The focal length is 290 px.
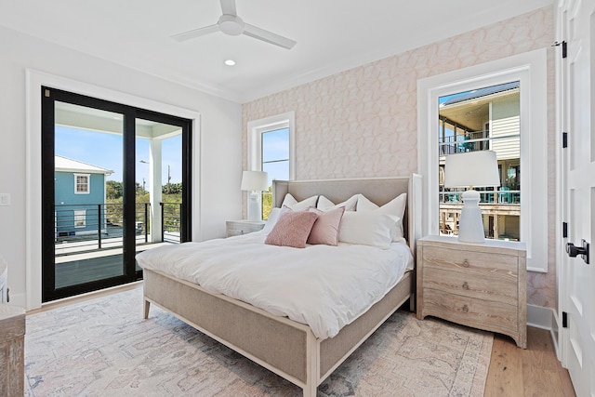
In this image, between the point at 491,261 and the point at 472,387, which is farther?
the point at 491,261

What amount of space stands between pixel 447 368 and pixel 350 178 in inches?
85.2

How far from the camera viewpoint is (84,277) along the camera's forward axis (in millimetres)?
3369

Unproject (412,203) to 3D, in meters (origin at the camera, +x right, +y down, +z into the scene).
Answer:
(1.10, 0.04, 2.77)

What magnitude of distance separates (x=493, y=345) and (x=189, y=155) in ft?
13.4

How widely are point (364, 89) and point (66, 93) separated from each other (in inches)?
129

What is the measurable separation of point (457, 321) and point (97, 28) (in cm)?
424

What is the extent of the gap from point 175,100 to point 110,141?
38.8 inches

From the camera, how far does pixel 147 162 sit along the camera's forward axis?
153 inches

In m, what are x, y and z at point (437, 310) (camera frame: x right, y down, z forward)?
(1.17, 0.94, 2.42)

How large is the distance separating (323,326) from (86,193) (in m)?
3.37

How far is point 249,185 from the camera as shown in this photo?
4.17 meters

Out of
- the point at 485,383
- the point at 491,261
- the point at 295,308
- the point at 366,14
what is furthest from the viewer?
the point at 366,14

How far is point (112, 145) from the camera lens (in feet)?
11.7

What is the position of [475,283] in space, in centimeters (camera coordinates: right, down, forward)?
(138, 66, 225)

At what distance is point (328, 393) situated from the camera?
62.3 inches

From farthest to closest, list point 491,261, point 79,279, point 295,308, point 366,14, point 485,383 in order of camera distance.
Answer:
point 79,279
point 366,14
point 491,261
point 485,383
point 295,308

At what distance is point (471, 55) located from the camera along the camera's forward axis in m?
2.73

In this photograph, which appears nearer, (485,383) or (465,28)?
(485,383)

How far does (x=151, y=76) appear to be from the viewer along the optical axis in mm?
3715

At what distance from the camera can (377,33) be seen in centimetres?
297

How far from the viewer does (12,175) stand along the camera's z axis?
108 inches

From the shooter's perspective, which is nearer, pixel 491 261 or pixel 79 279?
pixel 491 261
